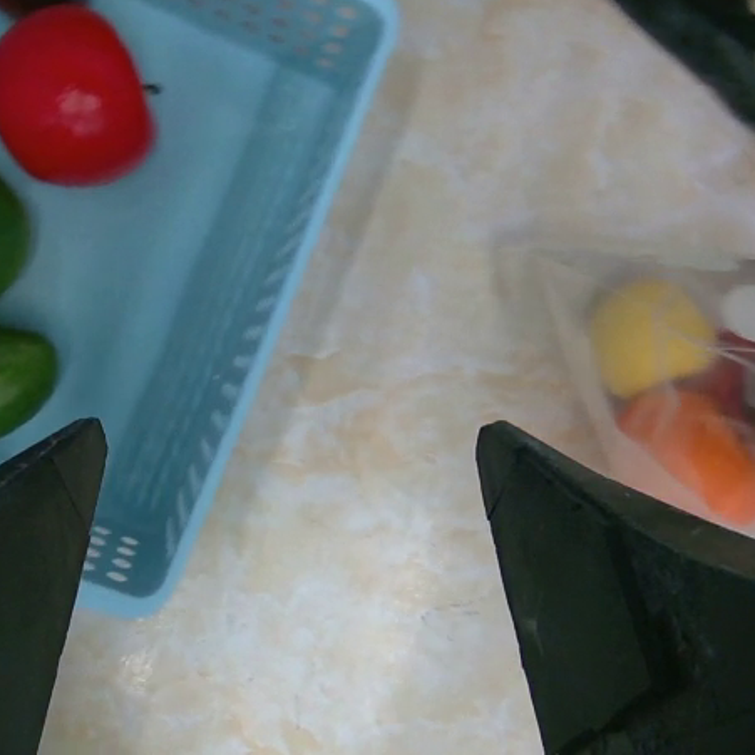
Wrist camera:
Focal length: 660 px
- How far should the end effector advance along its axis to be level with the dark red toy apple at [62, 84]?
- The gripper's remaining advance to be level with the dark red toy apple at [62, 84] is 18.0cm.
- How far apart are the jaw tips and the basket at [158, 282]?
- The basket at [158, 282] lies roughly 22.2cm from the fingertips.
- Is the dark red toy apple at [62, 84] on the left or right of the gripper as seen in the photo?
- Relative to the end effector, the dark red toy apple at [62, 84] falls on the left.
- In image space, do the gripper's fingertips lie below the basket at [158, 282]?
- Yes.
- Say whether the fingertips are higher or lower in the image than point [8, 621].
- In the image, the fingertips appear higher than point [8, 621].
